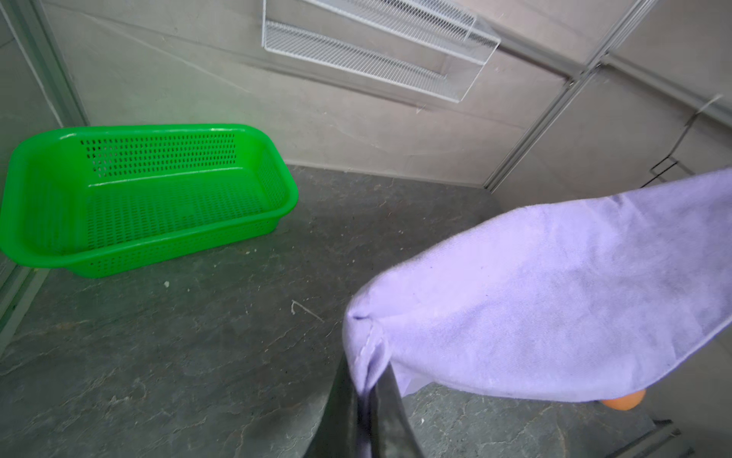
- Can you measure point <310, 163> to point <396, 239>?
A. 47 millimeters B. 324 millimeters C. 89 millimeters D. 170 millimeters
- B
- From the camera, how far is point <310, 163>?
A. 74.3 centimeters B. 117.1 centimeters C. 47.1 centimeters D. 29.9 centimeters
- A
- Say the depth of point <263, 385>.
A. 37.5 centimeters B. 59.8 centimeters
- A
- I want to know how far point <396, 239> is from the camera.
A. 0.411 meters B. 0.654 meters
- B
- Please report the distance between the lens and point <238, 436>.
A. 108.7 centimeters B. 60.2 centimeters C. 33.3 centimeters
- C
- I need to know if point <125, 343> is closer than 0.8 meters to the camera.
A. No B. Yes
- B
